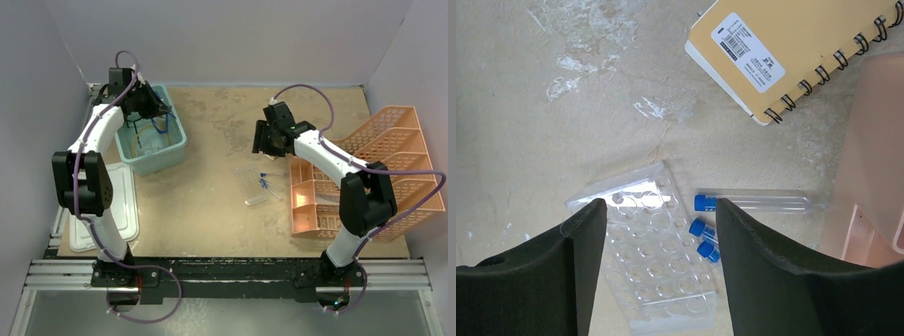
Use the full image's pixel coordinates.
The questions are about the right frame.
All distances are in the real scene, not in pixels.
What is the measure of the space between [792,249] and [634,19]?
18.9 centimetres

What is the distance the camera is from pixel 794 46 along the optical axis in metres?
0.188

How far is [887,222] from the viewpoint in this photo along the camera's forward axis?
143mm

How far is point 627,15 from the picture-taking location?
211 millimetres

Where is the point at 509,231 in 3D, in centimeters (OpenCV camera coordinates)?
(-17.1, 6.4, 29.3)

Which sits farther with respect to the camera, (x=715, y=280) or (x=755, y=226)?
(x=715, y=280)

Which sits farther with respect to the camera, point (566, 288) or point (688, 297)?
point (688, 297)

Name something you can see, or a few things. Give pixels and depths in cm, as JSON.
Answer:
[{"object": "mottled tan table", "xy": [488, 126], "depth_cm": 26.0}, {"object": "yellow spiral notebook", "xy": [789, 56], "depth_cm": 19.0}, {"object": "tray", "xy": [879, 133], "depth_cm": 16.0}, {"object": "rack", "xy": [663, 273], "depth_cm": 27.2}]

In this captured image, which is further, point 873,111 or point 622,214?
point 622,214

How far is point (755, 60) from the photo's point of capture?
195 mm

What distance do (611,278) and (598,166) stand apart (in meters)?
0.114

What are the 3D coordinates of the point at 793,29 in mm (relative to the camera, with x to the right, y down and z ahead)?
(68, -83, 186)

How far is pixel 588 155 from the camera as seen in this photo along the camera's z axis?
250mm

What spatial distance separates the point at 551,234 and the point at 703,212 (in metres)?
0.163

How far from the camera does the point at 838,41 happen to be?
0.600ft

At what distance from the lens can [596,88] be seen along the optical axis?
0.759 ft

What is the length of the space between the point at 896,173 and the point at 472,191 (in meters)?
0.334

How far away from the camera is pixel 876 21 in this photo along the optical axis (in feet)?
0.580
